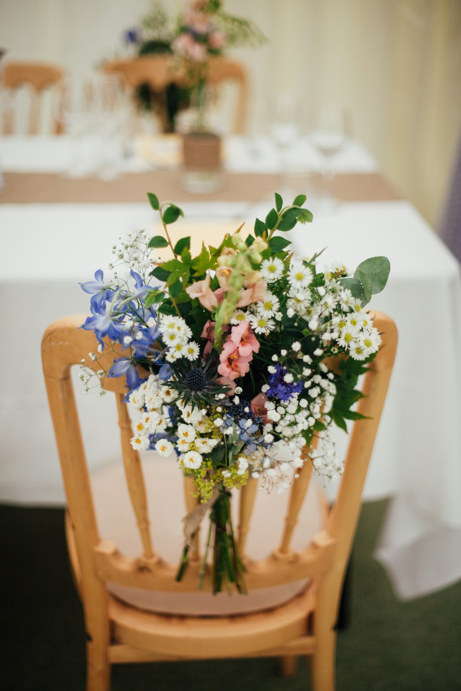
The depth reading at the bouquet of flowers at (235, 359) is 96 centimeters.
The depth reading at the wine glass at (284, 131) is 165 centimeters.
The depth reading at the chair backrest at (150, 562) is 118 centimeters.
